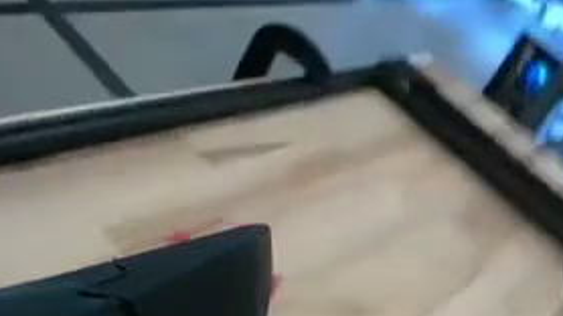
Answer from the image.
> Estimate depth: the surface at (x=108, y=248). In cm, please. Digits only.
43.6
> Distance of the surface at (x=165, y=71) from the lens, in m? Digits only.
2.232
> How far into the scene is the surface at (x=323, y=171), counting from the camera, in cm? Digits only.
59.6
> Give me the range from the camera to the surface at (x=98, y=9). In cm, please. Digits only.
235.8
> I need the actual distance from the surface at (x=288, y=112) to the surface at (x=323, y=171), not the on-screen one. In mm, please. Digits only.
85
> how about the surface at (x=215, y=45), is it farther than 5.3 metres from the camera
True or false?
false
